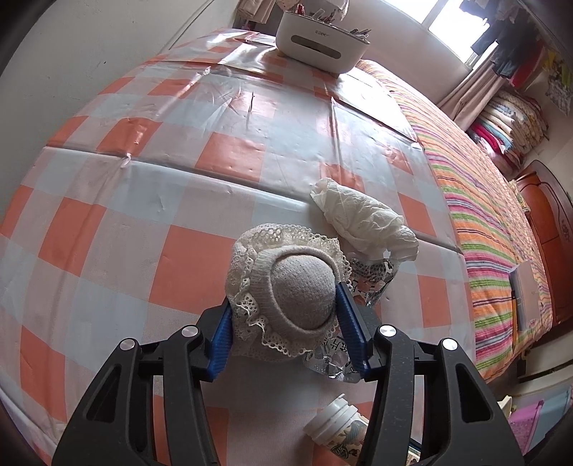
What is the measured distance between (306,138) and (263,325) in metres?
0.211

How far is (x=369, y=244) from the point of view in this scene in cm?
16.1

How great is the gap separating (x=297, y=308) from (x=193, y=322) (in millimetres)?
67

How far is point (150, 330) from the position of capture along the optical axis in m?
0.103

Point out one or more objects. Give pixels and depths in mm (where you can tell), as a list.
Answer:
- wooden cabinet [548, 222]
- crumpled white tissue [362, 219]: 159 mm
- lace cuff [297, 298]
- striped bed [484, 201]
- white organiser box [322, 36]
- checked tablecloth [143, 172]: 147 mm

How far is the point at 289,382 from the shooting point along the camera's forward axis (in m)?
0.116

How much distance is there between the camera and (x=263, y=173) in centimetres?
18.7

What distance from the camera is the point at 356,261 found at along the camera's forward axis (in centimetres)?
17.0

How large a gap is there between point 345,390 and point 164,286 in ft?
0.455

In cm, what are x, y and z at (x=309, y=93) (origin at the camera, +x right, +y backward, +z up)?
(3.5, -30.4, 23.1)

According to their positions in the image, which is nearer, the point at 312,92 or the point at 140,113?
the point at 140,113

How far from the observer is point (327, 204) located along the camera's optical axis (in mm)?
171

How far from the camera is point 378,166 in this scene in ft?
0.854

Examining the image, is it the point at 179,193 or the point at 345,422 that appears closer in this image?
the point at 345,422

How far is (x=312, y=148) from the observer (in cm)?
22.8

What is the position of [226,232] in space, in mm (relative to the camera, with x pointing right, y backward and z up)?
(-42, -150, 3)

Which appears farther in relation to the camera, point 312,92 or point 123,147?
point 312,92

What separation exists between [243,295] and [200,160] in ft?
0.441
